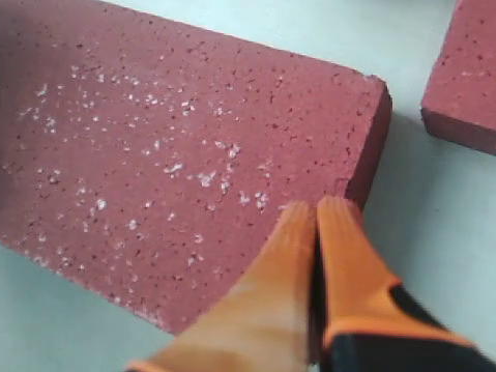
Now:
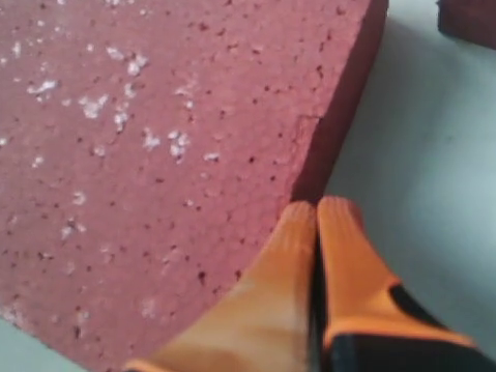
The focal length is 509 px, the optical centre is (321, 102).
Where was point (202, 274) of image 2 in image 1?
hidden
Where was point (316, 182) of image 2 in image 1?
hidden
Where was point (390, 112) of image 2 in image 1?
[394, 189]
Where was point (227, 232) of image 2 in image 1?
hidden
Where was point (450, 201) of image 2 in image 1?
[437, 253]
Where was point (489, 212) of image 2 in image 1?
[464, 261]
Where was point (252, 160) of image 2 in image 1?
hidden
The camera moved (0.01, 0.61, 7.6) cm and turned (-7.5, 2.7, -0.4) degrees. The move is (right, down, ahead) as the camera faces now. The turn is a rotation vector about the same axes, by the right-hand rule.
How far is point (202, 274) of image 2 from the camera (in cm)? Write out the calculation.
Match in image 1: hidden, so can't triangulate
Depth by eye: about 11.8 cm
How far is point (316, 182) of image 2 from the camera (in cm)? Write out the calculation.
Match in image 1: hidden, so can't triangulate
Depth by eye: about 13.9 cm
